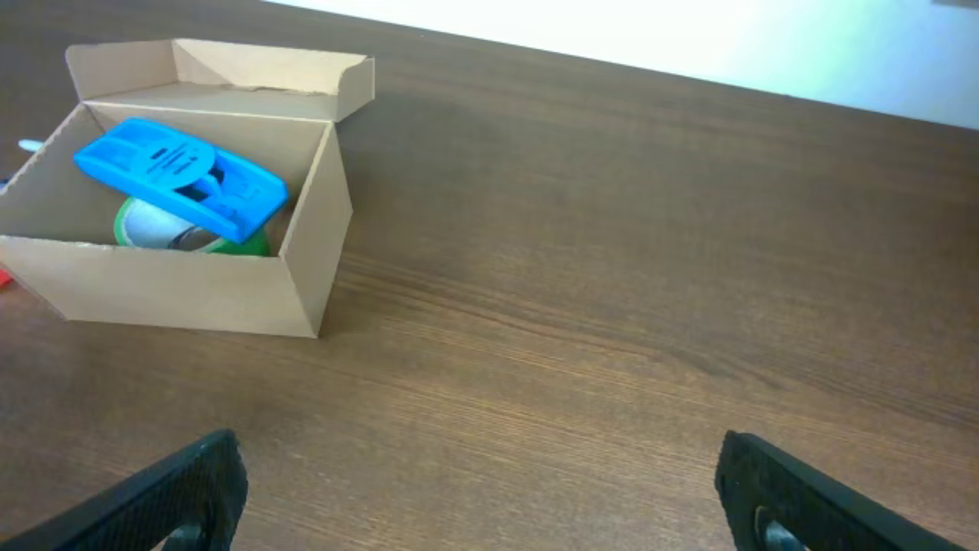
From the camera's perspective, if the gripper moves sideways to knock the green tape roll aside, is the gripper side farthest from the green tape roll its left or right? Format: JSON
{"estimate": "right"}

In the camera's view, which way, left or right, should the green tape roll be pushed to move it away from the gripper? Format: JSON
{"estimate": "left"}

